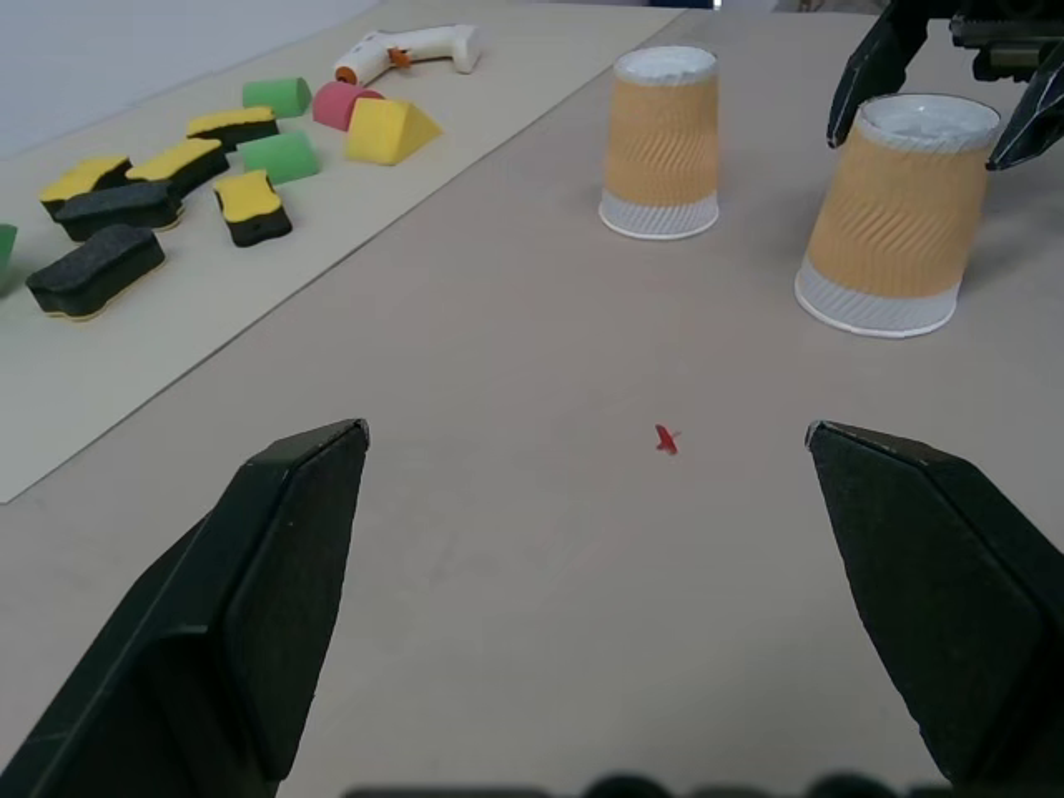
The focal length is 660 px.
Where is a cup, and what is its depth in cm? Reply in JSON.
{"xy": [881, 273], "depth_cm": 27.8}
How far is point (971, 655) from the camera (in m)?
0.067
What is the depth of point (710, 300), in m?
0.320
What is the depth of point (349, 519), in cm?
9.5
